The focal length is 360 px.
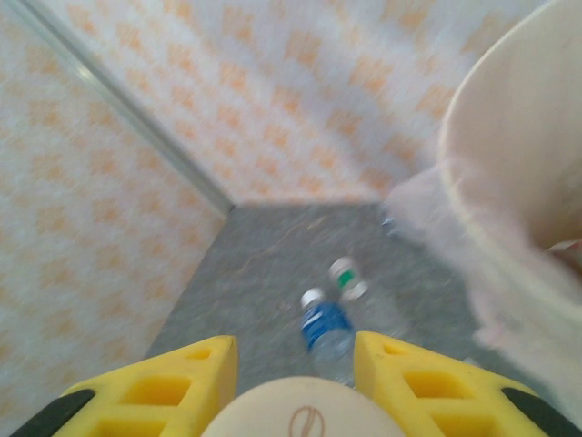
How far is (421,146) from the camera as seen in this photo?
50.8 cm

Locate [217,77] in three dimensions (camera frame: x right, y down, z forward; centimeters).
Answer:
(-12.3, -22.1, 56.8)

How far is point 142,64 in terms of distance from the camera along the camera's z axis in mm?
619

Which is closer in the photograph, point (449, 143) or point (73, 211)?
point (449, 143)

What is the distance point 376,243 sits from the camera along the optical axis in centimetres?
56.3

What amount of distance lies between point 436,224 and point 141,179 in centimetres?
71.4

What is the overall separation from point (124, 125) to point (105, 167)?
0.320 ft

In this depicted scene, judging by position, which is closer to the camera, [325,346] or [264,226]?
[325,346]

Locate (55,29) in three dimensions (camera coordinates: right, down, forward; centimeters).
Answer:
(-42.2, -32.7, 62.1)

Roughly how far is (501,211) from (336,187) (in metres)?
0.514

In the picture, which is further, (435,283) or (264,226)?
(264,226)

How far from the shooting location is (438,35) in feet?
1.235

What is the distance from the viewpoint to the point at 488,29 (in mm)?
353

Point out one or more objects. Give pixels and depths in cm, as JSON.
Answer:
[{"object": "thin liner", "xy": [427, 213], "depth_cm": 16.9}]

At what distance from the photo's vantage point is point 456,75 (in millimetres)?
403

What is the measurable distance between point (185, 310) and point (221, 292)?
0.300 ft

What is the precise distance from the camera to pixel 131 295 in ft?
2.421

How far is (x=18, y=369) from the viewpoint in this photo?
0.593 metres
